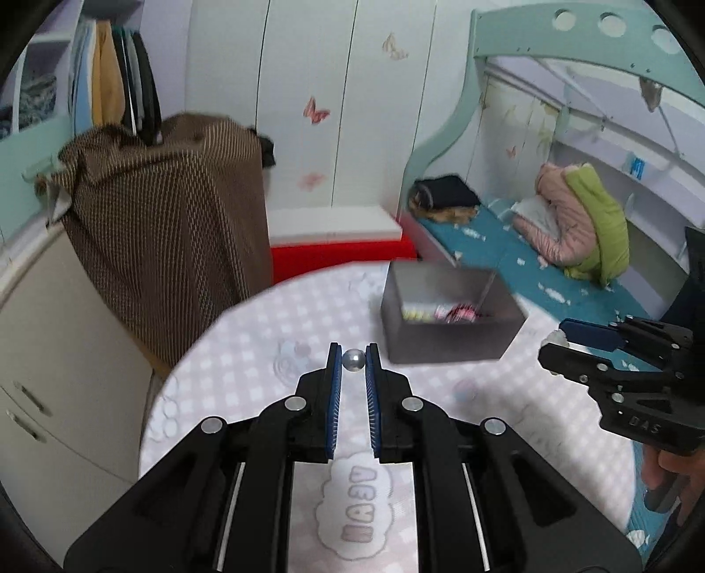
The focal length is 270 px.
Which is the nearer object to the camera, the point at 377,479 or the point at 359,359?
the point at 359,359

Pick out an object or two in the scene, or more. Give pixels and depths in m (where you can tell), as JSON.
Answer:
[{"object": "small silver pearl bead", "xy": [354, 360], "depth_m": 0.127}, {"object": "grey open box", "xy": [449, 316]}, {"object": "round table", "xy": [247, 378], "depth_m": 0.239}]

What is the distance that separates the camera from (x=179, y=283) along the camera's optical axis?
22.44 inches

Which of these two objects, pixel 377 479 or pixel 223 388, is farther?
pixel 223 388

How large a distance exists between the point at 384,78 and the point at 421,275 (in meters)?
1.193

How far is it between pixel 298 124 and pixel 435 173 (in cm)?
77.6

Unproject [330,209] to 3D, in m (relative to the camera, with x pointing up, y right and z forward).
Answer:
(0.375, -0.116, 1.336)

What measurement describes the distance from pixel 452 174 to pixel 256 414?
1.432 metres

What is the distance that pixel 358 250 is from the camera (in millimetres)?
1169

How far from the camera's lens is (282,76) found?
2.994 ft

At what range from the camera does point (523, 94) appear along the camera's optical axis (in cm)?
111.2

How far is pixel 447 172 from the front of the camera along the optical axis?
138.4cm

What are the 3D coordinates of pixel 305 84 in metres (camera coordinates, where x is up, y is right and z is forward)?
(0.894, -0.216, 0.961)

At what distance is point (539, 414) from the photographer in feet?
0.716

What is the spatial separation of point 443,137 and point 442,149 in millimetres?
68

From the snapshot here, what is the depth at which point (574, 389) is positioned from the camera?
23.8 centimetres

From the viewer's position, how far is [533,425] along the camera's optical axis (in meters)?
0.209

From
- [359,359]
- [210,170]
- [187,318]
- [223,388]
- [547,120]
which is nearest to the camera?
[359,359]
